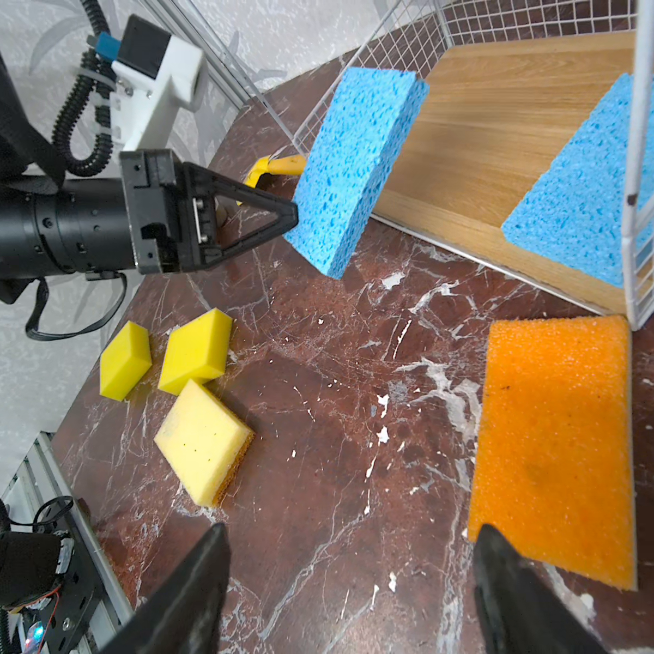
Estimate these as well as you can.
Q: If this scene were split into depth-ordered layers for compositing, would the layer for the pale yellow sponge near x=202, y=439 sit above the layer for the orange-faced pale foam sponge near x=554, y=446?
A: No
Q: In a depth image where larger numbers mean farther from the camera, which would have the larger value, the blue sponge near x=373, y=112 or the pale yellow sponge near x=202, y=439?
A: The pale yellow sponge
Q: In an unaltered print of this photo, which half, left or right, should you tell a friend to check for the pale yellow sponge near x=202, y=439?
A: Left
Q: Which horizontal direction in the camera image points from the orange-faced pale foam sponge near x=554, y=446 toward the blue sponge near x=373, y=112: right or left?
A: Left
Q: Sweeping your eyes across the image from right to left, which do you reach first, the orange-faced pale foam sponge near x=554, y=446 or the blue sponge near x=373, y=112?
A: The orange-faced pale foam sponge
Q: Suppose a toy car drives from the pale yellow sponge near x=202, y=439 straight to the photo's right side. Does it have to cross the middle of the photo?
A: Yes
